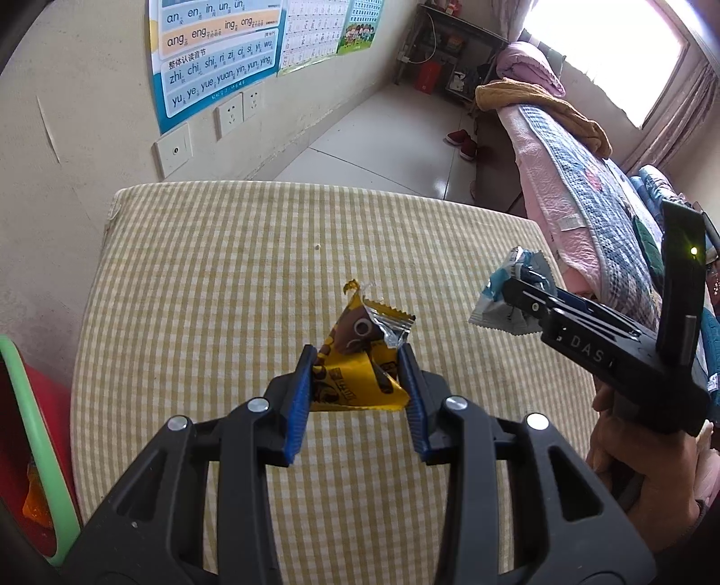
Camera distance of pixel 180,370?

15.9 centimetres

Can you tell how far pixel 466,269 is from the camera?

26.8 centimetres

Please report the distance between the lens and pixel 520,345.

23.8 centimetres

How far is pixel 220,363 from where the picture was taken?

17.1 centimetres

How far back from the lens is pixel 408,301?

23.2 centimetres

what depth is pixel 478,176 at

112.9 centimetres

